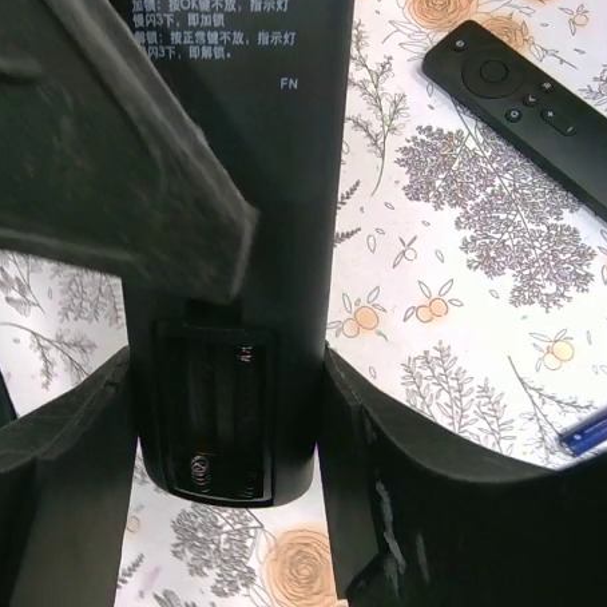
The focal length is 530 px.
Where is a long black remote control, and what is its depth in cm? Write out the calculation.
Pixel: (579, 149)
Opposite edges: (531, 160), (578, 98)
Apparent size = √((578 - 531)² + (160 - 98)²) = 78 px
Physical size ≈ 3.9 cm
Depth = focal length · physical size / apparent size = 530 · 3.9 / 78 = 26.5 cm
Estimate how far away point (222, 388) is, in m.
0.114
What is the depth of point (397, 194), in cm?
28.7
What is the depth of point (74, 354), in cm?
29.8
